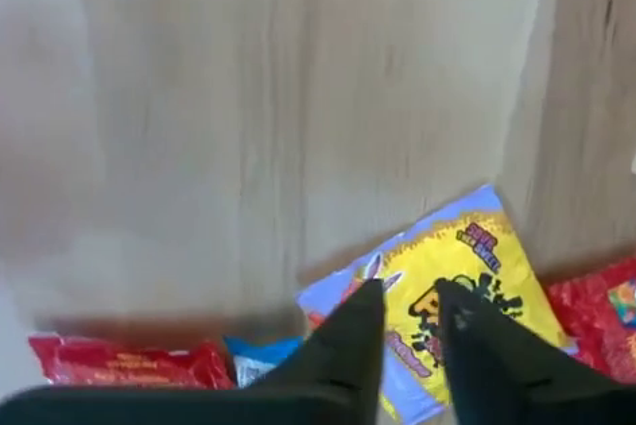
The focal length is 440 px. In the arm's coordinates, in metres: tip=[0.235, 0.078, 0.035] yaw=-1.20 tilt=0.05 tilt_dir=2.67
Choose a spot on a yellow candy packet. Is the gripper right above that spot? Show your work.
Yellow candy packet: pixel (461, 247)
Where the gripper would land: (410, 228)
Offset right in the picture ≈ 0.018 m
Offset up in the picture ≈ -0.006 m
Picture right, in the arm's axes = (cos(yaw), sin(yaw)) = (cos(-1.20), sin(-1.20)) = (0.362, -0.932)
Picture up, in the arm's axes = (-sin(yaw), cos(yaw)) = (0.932, 0.362)
Move = offset right × picture right + offset up × picture up = 0.018 × (0.362, -0.932) + (-0.006) × (0.932, 0.362) = (0.001, -0.019) m
Goal = tip + move = (0.235, 0.078) + (0.001, -0.019) = (0.236, 0.059) m
Length of the move = √(0.001² + (-0.019)²) = 0.019 m
Lined up (within 0.02 m)? 0.019 < 0.02, so yes
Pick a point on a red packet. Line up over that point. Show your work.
Red packet: pixel (81, 359)
Where the gripper would land: (410, 228)
Offset right in the picture ≈ -0.129 m
Offset up in the picture ≈ -0.054 m
Picture right, in the arm's axes = (cos(yaw), sin(yaw)) = (cos(-1.20), sin(-1.20)) = (0.362, -0.932)
Picture up, in the arm's axes = (-sin(yaw), cos(yaw)) = (0.932, 0.362)
Move = offset right × picture right + offset up × picture up = -0.129 × (0.362, -0.932) + (-0.054) × (0.932, 0.362) = (-0.097, 0.101) m
Goal = tip + move = (0.235, 0.078) + (-0.097, 0.101) = (0.138, 0.179) m
Length of the move = √((-0.097)² + 0.101²) = 0.140 m
Already lined up (within 0.02 m)? 0.140 ≥ 0.02, so no
